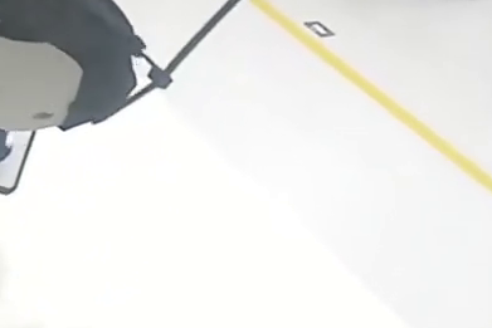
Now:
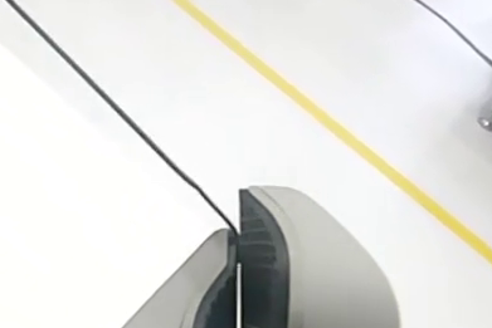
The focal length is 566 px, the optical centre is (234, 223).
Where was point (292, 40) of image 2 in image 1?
[429, 82]
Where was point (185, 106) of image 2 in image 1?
[320, 150]
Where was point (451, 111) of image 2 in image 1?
out of view
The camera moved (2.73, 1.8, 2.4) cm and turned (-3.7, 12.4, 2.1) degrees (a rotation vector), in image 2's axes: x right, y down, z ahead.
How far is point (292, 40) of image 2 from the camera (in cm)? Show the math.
In image 1: (429, 82)
Lens distortion: small
With the camera's turn undone = (429, 82) rotated by (3.7, -12.4, -2.1) degrees = (296, 45)
Disparity in y = 45 − 40 = 5 px, too small to triangulate
Depth ≈ 262.3 cm
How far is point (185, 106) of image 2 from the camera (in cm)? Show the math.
In image 1: (320, 150)
Lens distortion: small
With the camera's turn undone = (320, 150) rotated by (3.7, -12.4, -2.1) degrees = (194, 112)
Disparity in x = 194 − 185 = 9 px, too small to triangulate
Depth ≈ 186.7 cm
